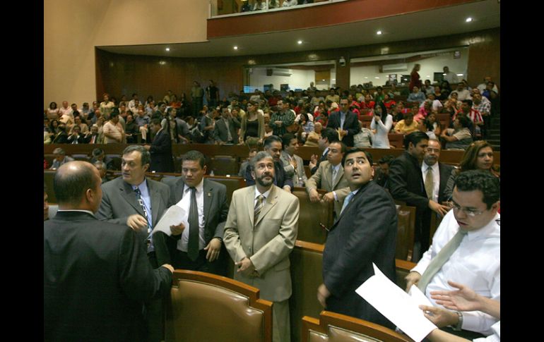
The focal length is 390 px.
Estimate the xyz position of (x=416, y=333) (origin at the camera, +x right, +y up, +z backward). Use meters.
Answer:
(0.45, -0.51, -1.21)

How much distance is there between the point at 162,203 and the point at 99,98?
12527mm

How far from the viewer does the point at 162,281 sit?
163 cm

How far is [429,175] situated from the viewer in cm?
318

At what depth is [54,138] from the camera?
880 centimetres

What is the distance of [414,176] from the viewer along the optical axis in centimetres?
312

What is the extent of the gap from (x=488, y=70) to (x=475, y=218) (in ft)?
37.9

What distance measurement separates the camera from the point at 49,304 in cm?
138

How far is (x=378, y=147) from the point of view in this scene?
21.5ft

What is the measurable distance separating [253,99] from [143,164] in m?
10.1

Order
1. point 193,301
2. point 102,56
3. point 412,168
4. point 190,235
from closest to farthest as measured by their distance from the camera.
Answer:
point 193,301
point 190,235
point 412,168
point 102,56

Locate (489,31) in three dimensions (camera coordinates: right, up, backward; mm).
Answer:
(6173, 3962, -10945)

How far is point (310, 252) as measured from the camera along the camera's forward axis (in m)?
2.25

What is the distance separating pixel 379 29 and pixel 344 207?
998cm

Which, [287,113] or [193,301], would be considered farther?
[287,113]

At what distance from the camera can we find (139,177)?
2482mm

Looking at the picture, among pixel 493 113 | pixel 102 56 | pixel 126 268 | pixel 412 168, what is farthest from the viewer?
pixel 102 56

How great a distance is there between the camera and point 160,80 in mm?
15359

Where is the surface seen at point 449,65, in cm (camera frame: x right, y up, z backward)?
(596, 353, -1296)

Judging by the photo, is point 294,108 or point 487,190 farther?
point 294,108

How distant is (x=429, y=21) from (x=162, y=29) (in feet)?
26.9

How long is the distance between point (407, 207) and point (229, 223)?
4.23 feet

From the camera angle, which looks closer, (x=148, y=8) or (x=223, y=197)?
(x=223, y=197)
